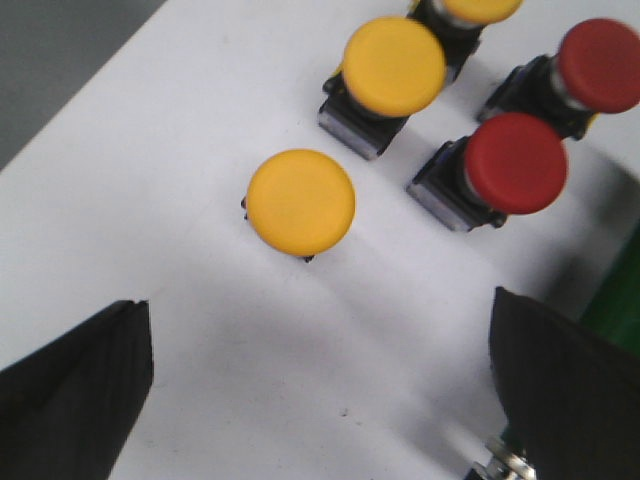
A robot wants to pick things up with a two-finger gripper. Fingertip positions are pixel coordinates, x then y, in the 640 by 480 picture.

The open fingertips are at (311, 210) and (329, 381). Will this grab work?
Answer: No

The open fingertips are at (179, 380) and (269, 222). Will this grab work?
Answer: No

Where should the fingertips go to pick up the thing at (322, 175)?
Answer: [[226, 187], [368, 236]]

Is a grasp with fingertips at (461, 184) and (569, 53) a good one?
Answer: No

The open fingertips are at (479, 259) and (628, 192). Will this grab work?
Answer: No

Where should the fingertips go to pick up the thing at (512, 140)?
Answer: [[451, 115], [518, 243]]

